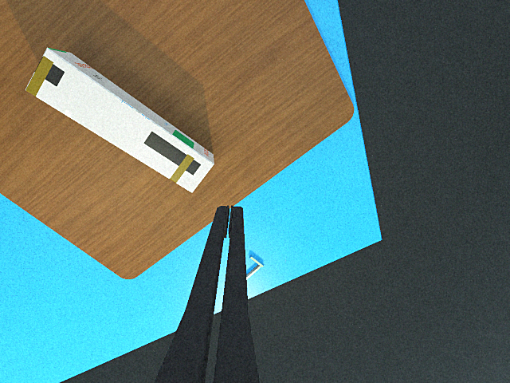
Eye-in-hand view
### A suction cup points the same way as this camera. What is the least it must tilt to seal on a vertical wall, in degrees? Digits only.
64

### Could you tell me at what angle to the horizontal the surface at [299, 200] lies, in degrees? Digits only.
0

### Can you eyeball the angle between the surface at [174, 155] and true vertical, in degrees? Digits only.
90

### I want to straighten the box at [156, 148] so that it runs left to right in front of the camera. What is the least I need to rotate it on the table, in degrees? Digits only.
40

